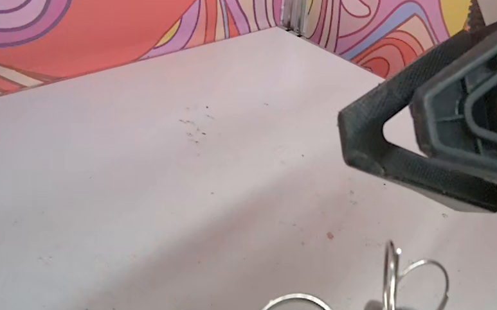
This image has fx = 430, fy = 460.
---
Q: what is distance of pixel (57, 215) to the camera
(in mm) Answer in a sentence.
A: The z-distance from the camera to pixel (57, 215) is 437 mm.
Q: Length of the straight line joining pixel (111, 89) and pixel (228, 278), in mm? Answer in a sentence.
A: Measured point to point, pixel (111, 89) and pixel (228, 278) are 319 mm apart.
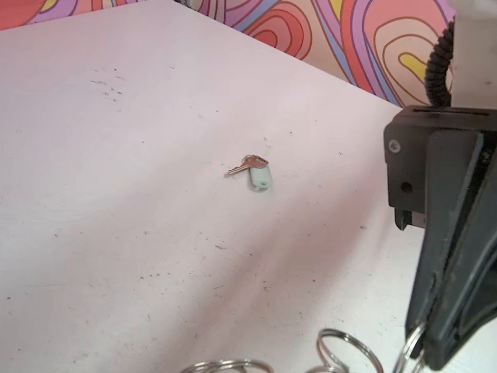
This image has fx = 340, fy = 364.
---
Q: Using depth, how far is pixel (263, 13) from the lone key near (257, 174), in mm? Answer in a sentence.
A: The vector from pixel (263, 13) to the lone key near (257, 174) has a length of 464 mm.
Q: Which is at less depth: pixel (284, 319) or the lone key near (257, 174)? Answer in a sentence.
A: In this photo, of pixel (284, 319) and the lone key near (257, 174), the one closer to the camera is pixel (284, 319).
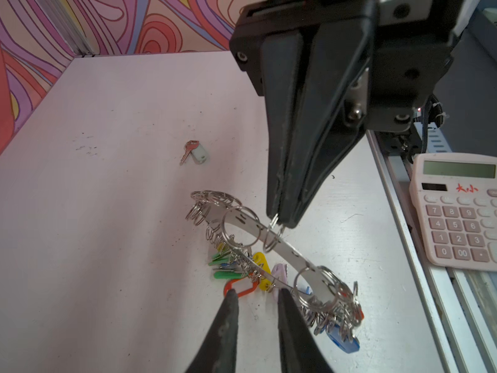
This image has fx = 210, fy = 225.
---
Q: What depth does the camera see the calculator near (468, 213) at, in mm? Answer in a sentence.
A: In this image, the depth of the calculator near (468, 213) is roughly 268 mm.
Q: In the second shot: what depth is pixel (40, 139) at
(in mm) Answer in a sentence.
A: The camera is separated from pixel (40, 139) by 400 mm.
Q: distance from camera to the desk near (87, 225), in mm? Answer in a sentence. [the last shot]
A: Measured from the camera, the desk near (87, 225) is 340 mm away.
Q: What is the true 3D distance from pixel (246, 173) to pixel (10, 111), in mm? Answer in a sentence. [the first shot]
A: The 3D distance between pixel (246, 173) and pixel (10, 111) comes to 263 mm.
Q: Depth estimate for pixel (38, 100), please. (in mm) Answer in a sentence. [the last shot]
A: From the lens, pixel (38, 100) is about 536 mm away.
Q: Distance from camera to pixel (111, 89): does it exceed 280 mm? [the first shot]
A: yes
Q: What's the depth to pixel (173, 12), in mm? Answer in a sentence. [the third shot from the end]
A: Pixel (173, 12) is at a depth of 711 mm.
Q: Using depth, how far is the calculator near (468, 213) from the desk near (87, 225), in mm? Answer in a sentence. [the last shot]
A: The Euclidean distance from the calculator near (468, 213) to the desk near (87, 225) measures 554 mm.
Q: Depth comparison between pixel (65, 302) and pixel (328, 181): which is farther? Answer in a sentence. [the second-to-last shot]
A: Between pixel (65, 302) and pixel (328, 181), the object deeper in the scene is pixel (328, 181).
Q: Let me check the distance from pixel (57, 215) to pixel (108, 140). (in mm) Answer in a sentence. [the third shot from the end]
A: The distance from pixel (57, 215) to pixel (108, 140) is 105 mm.
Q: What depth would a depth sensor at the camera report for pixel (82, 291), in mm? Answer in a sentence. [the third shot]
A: The depth of pixel (82, 291) is 293 mm.
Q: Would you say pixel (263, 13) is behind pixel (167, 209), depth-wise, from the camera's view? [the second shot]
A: yes
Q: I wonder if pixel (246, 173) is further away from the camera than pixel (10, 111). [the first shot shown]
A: no
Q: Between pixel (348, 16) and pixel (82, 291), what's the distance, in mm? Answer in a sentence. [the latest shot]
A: Pixel (348, 16) and pixel (82, 291) are 391 mm apart.
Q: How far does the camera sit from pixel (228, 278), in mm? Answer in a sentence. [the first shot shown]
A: From the lens, pixel (228, 278) is about 379 mm away.
